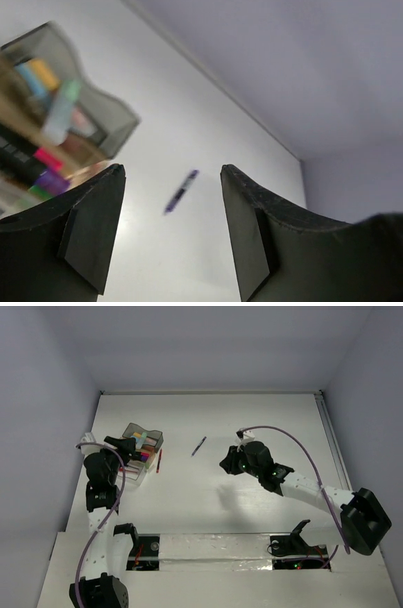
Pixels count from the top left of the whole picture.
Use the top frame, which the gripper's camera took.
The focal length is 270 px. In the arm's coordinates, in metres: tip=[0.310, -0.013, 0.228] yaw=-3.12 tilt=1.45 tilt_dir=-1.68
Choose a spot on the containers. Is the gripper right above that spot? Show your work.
Containers: pixel (108, 117)
Going straight down, the gripper lands at: (25, 225)
Gap right in the picture ~ 0.060 m
Gap up in the picture ~ 0.149 m
Picture right, in the arm's axes = (cos(yaw), sin(yaw)) = (cos(-3.12), sin(-3.12)) = (-1.000, -0.022)
Picture up, in the arm's axes = (-sin(yaw), cos(yaw)) = (0.022, -1.000)
Move = gap right * picture right + gap up * picture up = 0.060 * (-1.000, -0.022) + 0.149 * (0.022, -1.000) = (-0.057, -0.150) m
Goal = tip + move = (0.310, -0.013) + (-0.057, -0.150) = (0.253, -0.163) m
Length of the move = sqrt((-0.057)**2 + (-0.150)**2) = 0.160 m
Lined up (within 0.02 m)? 0.160 >= 0.02, so no
